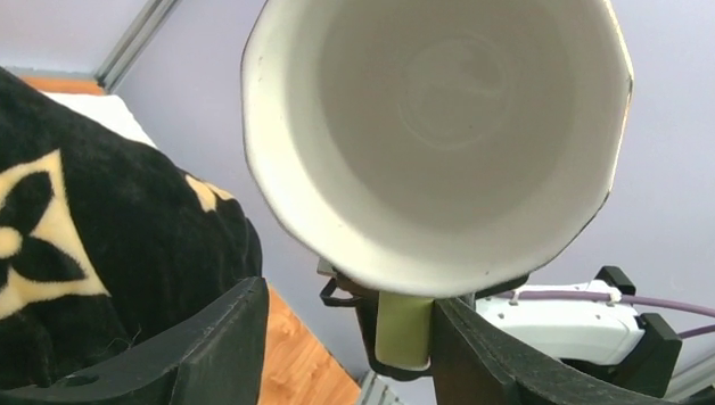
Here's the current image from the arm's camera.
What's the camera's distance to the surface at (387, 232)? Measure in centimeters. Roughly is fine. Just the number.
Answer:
13
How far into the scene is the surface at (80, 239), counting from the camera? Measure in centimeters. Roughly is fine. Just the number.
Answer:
33
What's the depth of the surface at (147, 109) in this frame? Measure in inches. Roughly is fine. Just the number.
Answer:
36
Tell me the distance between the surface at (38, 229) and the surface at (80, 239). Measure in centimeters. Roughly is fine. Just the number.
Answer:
3
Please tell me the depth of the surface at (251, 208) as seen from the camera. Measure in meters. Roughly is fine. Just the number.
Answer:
0.90
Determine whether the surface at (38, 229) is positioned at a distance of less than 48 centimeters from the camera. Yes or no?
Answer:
yes
